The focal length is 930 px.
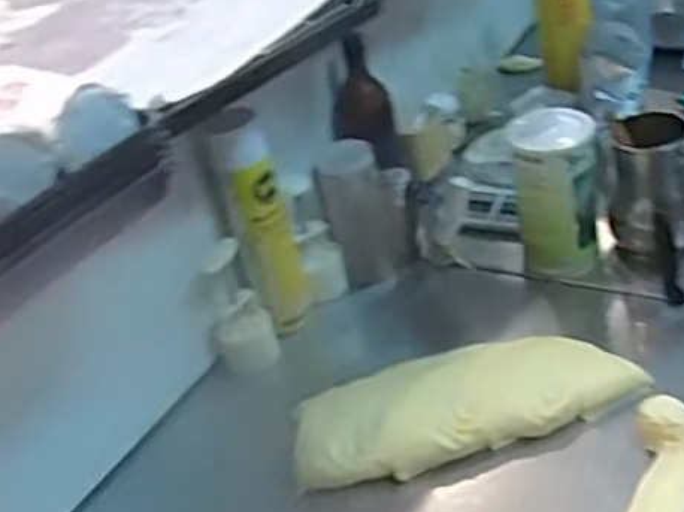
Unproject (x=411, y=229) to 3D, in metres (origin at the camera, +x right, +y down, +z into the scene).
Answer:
(0.097, -0.038, 1.296)

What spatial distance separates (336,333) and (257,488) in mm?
357

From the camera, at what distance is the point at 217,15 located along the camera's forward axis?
1.072 meters

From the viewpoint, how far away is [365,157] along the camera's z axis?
1186mm

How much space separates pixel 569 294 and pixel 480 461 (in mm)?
280

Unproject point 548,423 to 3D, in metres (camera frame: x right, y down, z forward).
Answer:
(0.217, 0.176, 0.971)

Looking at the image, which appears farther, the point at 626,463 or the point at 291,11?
the point at 291,11

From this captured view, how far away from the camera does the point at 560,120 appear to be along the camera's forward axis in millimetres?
1122

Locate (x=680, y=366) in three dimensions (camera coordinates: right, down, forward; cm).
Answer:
(37.4, 12.4, 100.2)

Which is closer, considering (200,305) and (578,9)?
(200,305)

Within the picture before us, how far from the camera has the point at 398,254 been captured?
4.251 ft

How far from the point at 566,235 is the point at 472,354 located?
0.704 ft

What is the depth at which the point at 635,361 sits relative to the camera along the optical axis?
1013mm

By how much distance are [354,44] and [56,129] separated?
559 mm

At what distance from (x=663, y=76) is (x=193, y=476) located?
1022mm

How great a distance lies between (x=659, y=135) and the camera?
1.114m

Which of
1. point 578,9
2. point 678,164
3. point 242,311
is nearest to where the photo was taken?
point 678,164

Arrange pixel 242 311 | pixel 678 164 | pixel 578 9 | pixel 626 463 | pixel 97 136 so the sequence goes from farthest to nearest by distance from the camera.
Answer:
pixel 578 9 → pixel 242 311 → pixel 678 164 → pixel 626 463 → pixel 97 136

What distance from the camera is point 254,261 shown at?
1.147 meters

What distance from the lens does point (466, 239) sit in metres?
1.308

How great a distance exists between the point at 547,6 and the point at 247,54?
644 millimetres

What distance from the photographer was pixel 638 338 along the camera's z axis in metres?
1.057

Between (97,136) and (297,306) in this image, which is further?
(297,306)
